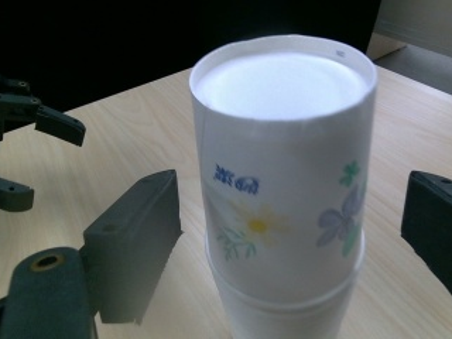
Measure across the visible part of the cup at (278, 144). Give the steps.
Actual size ~ 10.8 cm
Edges: (267, 315), (286, 36)
Size in the image = sqrt((286 - 267)**2 + (315 - 36)**2) = 280 px
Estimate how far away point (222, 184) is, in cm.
9.6
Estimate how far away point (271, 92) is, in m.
0.094
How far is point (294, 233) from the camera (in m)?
0.098
